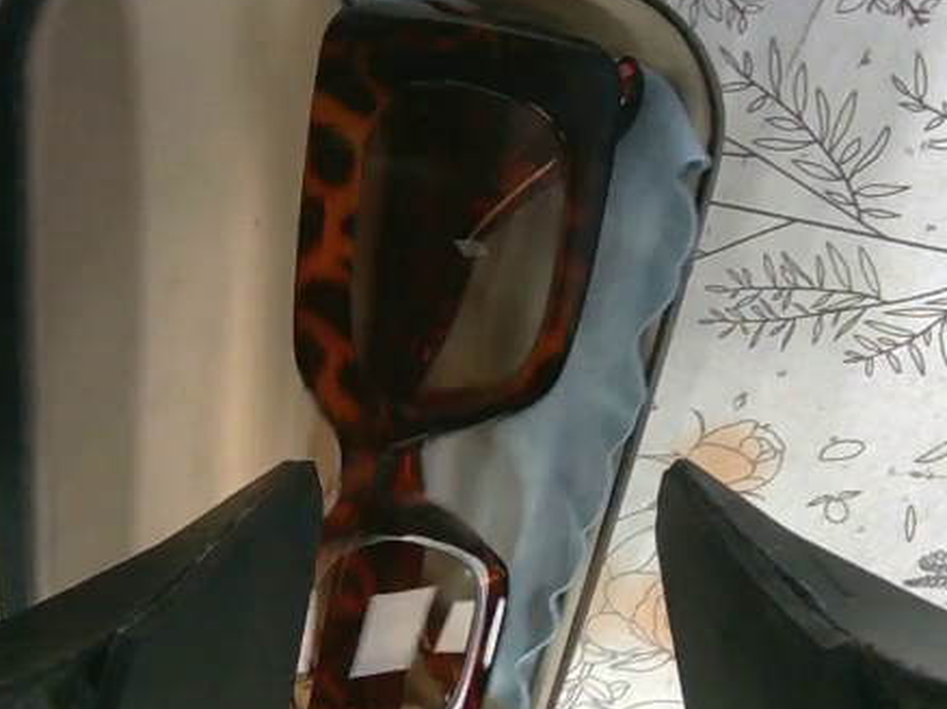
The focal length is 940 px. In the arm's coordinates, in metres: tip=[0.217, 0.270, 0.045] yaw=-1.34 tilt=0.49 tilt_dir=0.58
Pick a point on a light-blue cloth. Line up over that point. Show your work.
Light-blue cloth: pixel (632, 320)
Going straight down, the gripper lands at: (484, 476)
Offset right in the image ≈ 0.021 m
Offset up in the image ≈ 0.026 m
Image right, in the arm's axes = (cos(yaw), sin(yaw)) = (cos(-1.34), sin(-1.34)) = (0.229, -0.973)
Image up, in the arm's axes = (-sin(yaw), cos(yaw)) = (0.973, 0.229)
Move = offset right × image right + offset up × image up = 0.021 × (0.229, -0.973) + 0.026 × (0.973, 0.229) = (0.030, -0.014) m
Target = tip + move = (0.217, 0.270) + (0.030, -0.014) = (0.247, 0.256) m
Distance to move = √(0.030² + (-0.014)²) = 0.033 m
Lined up to begin with (within 0.02 m)? 0.033 ≥ 0.02, so no
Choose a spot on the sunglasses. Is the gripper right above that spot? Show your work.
Sunglasses: pixel (455, 247)
Going straight down, the gripper lands at: (484, 476)
Offset right in the image ≈ -0.005 m
Offset up in the image ≈ 0.036 m
Image right, in the arm's axes = (cos(yaw), sin(yaw)) = (cos(-1.34), sin(-1.34)) = (0.229, -0.973)
Image up, in the arm's axes = (-sin(yaw), cos(yaw)) = (0.973, 0.229)
Move = offset right × image right + offset up × image up = -0.005 × (0.229, -0.973) + 0.036 × (0.973, 0.229) = (0.034, 0.013) m
Target = tip + move = (0.217, 0.270) + (0.034, 0.013) = (0.251, 0.283) m
Distance to move = √(0.034² + 0.013²) = 0.036 m
Lined up (within 0.02 m)? 0.036 ≥ 0.02, so no
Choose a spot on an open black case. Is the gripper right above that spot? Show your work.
Open black case: pixel (148, 223)
Going straight down, the gripper lands at: (484, 476)
Offset right in the image ≈ -0.047 m
Offset up in the image ≈ 0.042 m
Image right, in the arm's axes = (cos(yaw), sin(yaw)) = (cos(-1.34), sin(-1.34)) = (0.229, -0.973)
Image up, in the arm's axes = (-sin(yaw), cos(yaw)) = (0.973, 0.229)
Move = offset right × image right + offset up × image up = -0.047 × (0.229, -0.973) + 0.042 × (0.973, 0.229) = (0.030, 0.055) m
Target = tip + move = (0.217, 0.270) + (0.030, 0.055) = (0.247, 0.325) m
Distance to move = √(0.030² + 0.055²) = 0.063 m
Lined up (within 0.02 m)? 0.063 ≥ 0.02, so no
